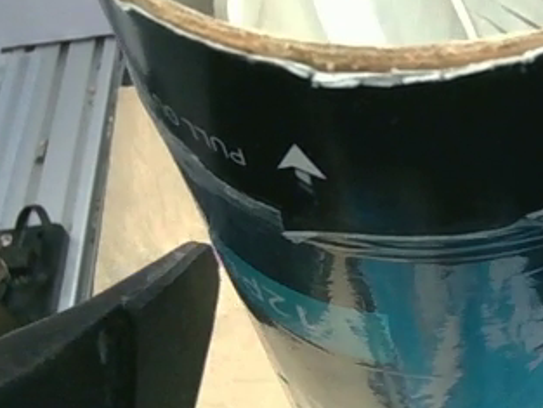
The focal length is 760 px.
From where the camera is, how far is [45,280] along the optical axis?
53.4 centimetres

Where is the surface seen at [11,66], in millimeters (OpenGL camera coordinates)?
(-212, 115, -684)

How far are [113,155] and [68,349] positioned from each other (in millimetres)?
518

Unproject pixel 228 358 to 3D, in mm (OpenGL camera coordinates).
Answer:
(-24, -94, -480)

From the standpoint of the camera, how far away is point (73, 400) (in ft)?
0.320

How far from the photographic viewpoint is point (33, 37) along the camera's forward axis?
0.683 metres

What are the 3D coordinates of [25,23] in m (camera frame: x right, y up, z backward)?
(-0.198, 0.150, -0.671)

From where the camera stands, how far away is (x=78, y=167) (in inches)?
23.54

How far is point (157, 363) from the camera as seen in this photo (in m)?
0.123

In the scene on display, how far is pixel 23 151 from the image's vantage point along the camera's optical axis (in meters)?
0.622

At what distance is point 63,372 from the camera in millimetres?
95

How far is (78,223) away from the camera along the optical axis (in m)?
0.568

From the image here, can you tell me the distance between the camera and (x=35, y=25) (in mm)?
673
